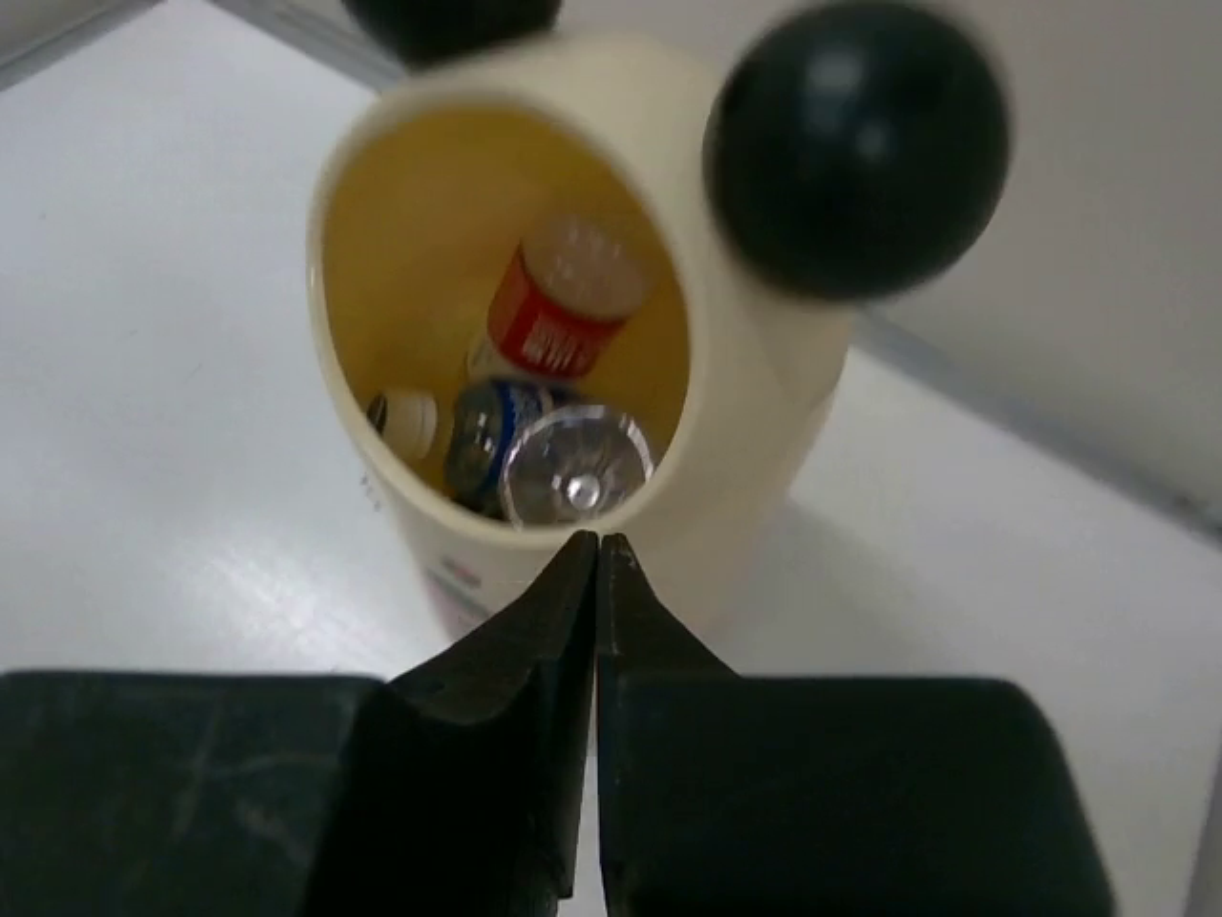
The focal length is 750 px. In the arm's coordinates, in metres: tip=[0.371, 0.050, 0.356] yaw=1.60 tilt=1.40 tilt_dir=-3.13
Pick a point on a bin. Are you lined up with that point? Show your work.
Bin: pixel (764, 440)
Spot straight below the gripper: (567, 772)
Offset right in the image ~ 0.054 m
Offset up in the image ~ 0.064 m
Image right, in the arm's axes = (cos(yaw), sin(yaw)) = (cos(1.60), sin(1.60)) = (-0.029, 1.000)
Image up, in the arm's axes = (-sin(yaw), cos(yaw)) = (-1.000, -0.029)
Move = offset right * image right + offset up * image up = 0.054 * (-0.029, 1.000) + 0.064 * (-1.000, -0.029) = (-0.066, 0.052) m
Goal = tip + move = (0.371, 0.050) + (-0.066, 0.052) = (0.305, 0.102) m
Length of the move = sqrt((-0.066)**2 + 0.052**2) = 0.084 m
Lined up (within 0.02 m)? 0.084 >= 0.02, so no
